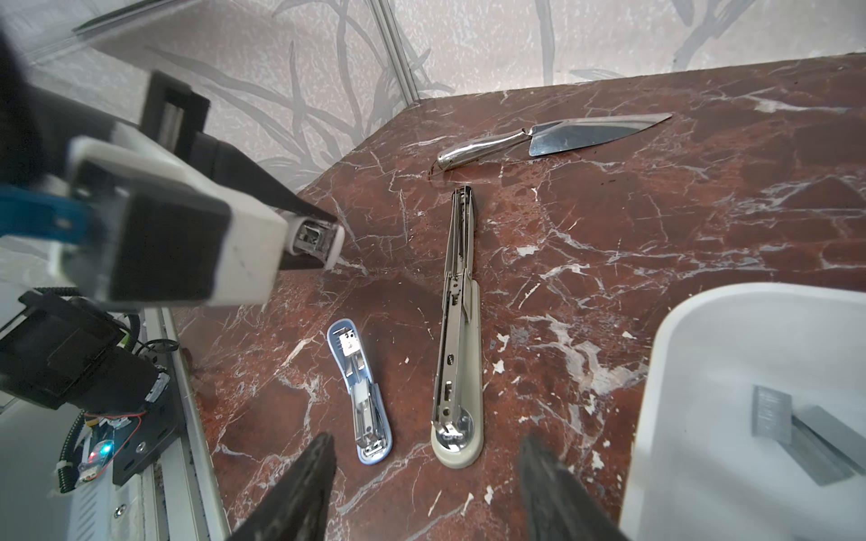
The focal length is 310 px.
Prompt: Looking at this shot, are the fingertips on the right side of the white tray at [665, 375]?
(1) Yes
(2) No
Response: 2

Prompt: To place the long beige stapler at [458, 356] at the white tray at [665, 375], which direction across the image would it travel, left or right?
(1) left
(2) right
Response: 2

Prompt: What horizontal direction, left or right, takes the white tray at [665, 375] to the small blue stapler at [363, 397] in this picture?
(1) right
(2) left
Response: 2

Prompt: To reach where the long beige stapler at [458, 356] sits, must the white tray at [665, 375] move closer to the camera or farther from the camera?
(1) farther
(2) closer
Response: 1

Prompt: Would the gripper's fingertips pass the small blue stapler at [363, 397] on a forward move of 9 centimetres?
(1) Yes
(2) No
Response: 2

